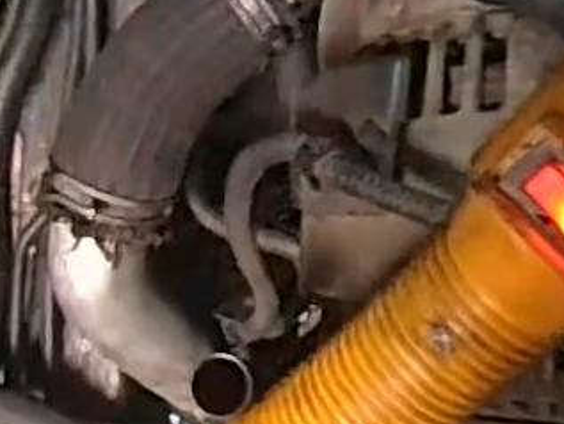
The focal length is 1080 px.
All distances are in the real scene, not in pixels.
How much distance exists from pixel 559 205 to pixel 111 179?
0.361m

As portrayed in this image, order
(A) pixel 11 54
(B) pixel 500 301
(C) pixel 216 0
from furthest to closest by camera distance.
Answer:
(A) pixel 11 54
(C) pixel 216 0
(B) pixel 500 301

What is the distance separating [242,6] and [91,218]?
126mm

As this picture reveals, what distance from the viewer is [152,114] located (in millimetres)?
519

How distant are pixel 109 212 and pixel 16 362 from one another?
0.174 m

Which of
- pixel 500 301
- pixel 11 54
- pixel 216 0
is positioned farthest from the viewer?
pixel 11 54

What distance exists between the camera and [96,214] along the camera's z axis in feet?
1.728

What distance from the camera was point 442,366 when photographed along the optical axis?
8.56 inches

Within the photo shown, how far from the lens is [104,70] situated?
0.516m

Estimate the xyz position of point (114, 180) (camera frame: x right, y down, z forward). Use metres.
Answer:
(-0.082, -0.015, 0.527)

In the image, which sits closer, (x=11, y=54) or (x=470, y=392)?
(x=470, y=392)

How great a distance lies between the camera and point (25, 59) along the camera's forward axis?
0.634 meters

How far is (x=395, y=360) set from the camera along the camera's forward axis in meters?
0.221

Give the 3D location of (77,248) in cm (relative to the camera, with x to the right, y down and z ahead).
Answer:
(-10.2, 1.8, 53.4)

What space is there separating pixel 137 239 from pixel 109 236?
22 millimetres

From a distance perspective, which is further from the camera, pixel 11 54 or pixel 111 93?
pixel 11 54

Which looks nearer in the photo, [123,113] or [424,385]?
[424,385]

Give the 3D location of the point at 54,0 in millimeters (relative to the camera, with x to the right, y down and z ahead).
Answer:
(-135, -125, 633)

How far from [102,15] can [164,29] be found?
5.90 inches

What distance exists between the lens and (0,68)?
2.049ft

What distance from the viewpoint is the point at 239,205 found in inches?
11.67

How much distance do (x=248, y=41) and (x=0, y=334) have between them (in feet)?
0.839

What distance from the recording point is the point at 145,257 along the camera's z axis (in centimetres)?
56.4
